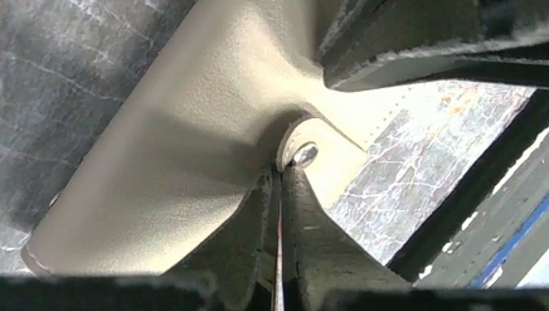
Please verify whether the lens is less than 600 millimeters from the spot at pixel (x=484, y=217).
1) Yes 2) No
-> 1)
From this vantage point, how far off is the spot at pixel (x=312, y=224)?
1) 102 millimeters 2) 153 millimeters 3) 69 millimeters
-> 1)
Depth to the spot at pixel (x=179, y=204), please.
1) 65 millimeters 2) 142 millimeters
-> 2)
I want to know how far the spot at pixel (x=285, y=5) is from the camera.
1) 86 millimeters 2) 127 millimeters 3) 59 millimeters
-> 2)
